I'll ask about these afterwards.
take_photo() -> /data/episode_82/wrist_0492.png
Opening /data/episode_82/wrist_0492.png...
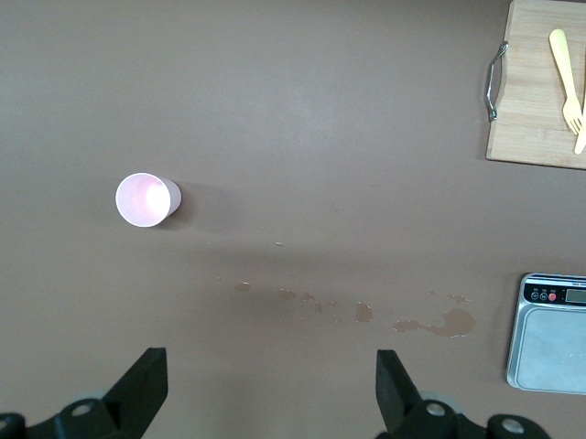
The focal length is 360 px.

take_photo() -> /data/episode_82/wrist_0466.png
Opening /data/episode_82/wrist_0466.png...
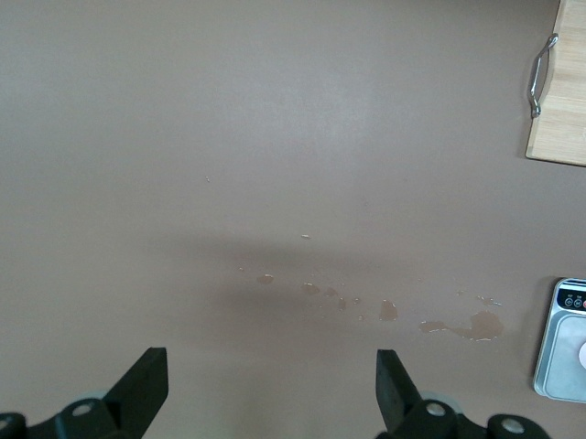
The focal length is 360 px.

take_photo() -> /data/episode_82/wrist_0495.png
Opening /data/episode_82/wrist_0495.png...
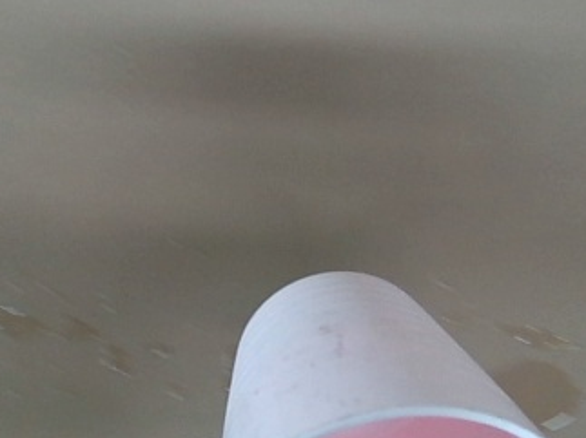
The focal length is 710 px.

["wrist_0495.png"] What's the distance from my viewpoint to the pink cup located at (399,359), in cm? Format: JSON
{"estimate_cm": 15.6}
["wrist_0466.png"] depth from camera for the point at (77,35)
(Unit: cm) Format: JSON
{"estimate_cm": 53.0}
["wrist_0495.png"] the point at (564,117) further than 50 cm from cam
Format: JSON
{"estimate": false}
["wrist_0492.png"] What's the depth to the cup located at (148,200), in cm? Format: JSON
{"estimate_cm": 56.3}
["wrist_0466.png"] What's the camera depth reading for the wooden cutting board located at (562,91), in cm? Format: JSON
{"estimate_cm": 52.2}
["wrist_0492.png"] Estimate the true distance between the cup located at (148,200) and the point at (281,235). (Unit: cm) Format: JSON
{"estimate_cm": 21.9}
